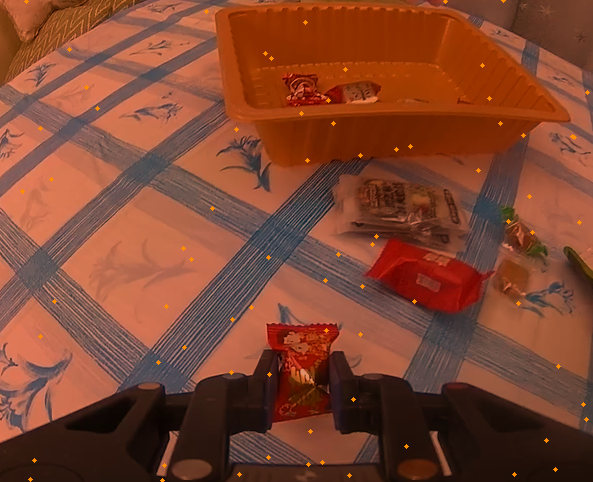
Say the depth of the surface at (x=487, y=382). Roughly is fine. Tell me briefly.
Its depth is about 183 mm.
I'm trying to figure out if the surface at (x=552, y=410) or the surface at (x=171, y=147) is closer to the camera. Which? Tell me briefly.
Should be the surface at (x=552, y=410).
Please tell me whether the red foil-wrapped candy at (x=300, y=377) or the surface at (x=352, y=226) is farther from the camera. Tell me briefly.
I think the surface at (x=352, y=226).
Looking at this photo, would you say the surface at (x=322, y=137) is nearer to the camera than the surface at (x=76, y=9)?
Yes
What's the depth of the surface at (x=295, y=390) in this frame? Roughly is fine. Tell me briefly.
Close to 141 mm.
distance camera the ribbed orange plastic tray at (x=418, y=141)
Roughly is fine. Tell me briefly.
Depth: 278 mm.
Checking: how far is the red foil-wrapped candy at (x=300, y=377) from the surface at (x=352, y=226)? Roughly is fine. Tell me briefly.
approx 113 mm
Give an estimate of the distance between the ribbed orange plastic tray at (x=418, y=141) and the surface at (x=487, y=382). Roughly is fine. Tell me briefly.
It's about 180 mm.
